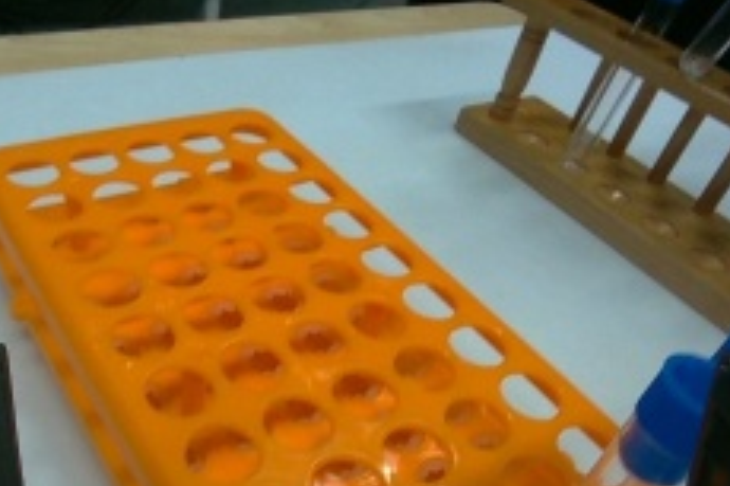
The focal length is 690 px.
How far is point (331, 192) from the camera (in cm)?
26.4
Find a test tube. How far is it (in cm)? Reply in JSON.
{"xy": [725, 20], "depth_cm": 29.9}
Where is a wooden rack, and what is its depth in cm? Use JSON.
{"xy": [712, 258], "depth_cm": 33.9}
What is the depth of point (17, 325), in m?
0.25
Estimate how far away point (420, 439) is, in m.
0.18
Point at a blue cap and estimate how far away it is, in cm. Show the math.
Pixel: (661, 439)
Edges: (645, 476), (693, 356)
Apparent size = sqrt((693 - 645)^2 + (476 - 356)^2) = 129 px
Actual size: about 2.3 cm
Distance from the camera = focal length * actual size / apparent size = 690 * 2.3 / 129 = 12.3 cm
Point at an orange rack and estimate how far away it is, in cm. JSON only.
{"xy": [347, 439], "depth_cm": 17.8}
